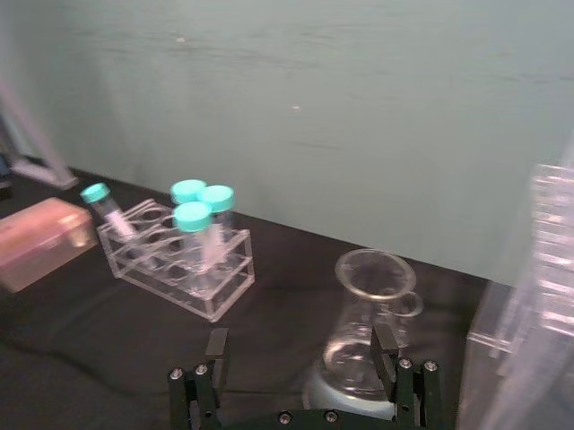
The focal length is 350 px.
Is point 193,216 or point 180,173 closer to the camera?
point 193,216

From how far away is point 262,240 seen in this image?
49.6 cm

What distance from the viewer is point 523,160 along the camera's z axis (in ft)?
2.17

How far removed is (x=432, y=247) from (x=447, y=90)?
1.240 feet

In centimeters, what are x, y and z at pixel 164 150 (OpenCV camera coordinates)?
(-37.9, -20.8, 110.5)

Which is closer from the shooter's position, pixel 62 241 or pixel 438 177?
pixel 62 241

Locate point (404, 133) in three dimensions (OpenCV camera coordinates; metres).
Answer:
(0.249, -0.175, 0.740)

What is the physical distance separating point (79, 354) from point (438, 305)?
37.3 centimetres

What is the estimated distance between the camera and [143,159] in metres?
1.18

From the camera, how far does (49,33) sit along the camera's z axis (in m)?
1.07

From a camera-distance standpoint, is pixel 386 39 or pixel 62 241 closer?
pixel 62 241

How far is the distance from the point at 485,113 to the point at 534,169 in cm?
14.3

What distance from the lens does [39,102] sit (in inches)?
50.22

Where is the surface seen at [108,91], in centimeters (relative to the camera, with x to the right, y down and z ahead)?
(-54.8, -38.5, 108.2)

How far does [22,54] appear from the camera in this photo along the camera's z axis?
1.17m

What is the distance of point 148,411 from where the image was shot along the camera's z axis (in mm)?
294

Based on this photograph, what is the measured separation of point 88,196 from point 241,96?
1.931 feet

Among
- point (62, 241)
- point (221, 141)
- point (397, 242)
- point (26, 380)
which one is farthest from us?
point (221, 141)

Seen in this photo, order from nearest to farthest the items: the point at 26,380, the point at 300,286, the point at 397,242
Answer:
the point at 26,380 → the point at 300,286 → the point at 397,242

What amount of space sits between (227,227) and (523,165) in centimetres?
60.2

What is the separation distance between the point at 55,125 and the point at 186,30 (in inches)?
30.82

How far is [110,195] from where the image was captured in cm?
61.7

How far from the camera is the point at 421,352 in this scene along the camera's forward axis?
337mm
